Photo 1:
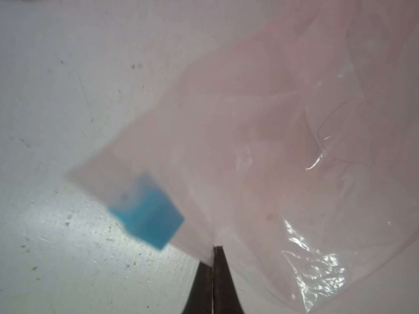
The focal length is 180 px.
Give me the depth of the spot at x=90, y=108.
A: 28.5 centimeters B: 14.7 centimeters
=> B
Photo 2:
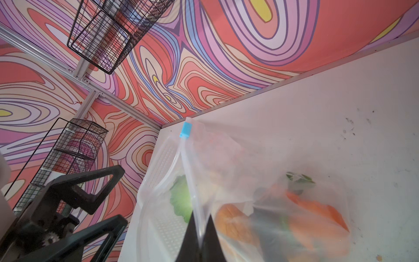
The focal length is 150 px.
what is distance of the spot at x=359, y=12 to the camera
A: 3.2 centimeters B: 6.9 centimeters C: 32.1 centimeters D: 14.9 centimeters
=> C
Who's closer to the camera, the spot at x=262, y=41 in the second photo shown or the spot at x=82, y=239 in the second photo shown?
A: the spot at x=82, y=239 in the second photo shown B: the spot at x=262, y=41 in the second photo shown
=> A
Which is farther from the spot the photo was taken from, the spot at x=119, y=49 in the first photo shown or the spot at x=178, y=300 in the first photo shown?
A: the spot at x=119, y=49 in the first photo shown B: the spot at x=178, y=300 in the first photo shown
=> B
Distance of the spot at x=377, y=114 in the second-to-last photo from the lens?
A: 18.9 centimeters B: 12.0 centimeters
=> A
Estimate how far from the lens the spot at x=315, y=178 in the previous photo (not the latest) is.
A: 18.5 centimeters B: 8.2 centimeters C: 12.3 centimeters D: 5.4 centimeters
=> A
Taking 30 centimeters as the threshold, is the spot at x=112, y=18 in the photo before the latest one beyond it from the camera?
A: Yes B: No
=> B
